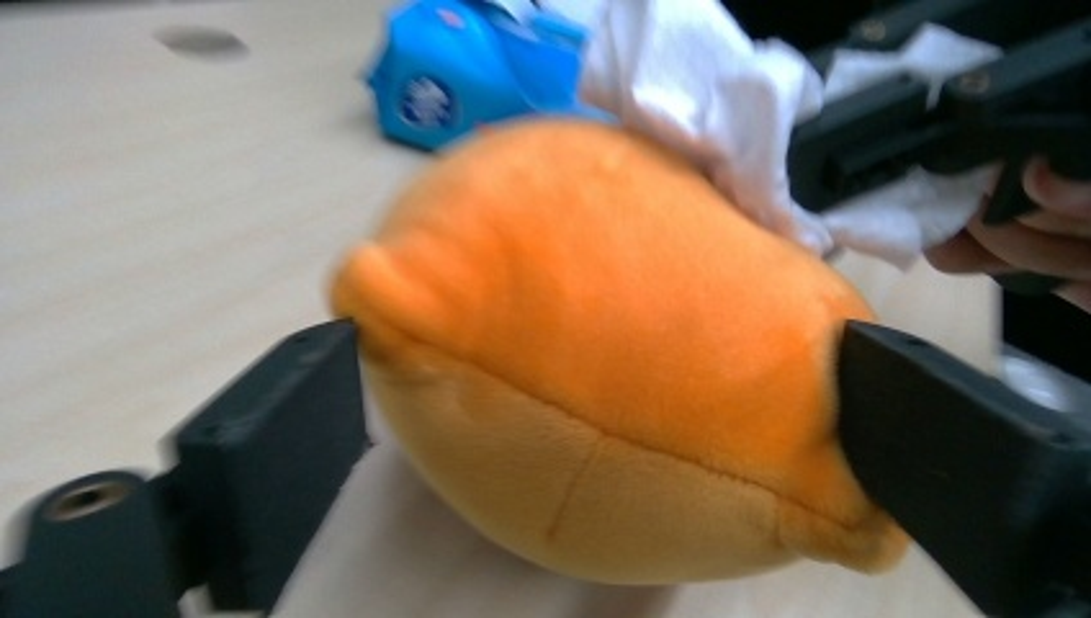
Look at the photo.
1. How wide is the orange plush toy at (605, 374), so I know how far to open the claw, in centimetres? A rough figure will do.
About 10 cm across.
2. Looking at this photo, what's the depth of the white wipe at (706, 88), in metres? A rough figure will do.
Its depth is about 0.10 m.
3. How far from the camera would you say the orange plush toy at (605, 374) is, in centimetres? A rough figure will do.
9 cm from the camera.
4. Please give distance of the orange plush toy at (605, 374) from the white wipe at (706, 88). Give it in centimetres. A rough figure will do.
Straight line: 6 cm.
